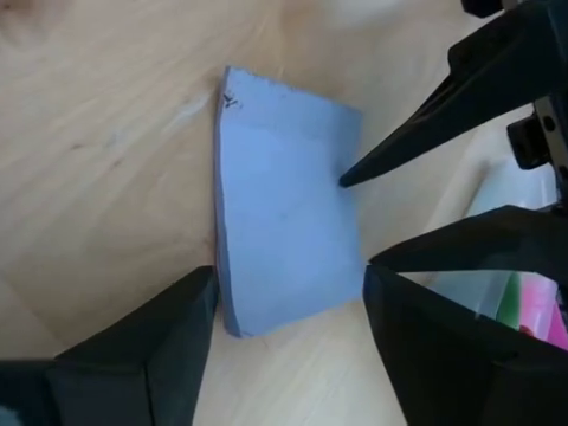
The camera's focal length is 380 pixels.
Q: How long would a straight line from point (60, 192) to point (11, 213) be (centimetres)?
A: Approximately 0.9 cm
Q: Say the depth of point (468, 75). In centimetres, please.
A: Approximately 13.9 cm
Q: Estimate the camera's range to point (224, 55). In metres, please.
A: Approximately 0.100 m
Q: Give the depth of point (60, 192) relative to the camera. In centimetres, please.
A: Approximately 6.8 cm
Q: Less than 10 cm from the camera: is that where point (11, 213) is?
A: Yes
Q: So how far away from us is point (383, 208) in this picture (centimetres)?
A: Approximately 17.3 cm
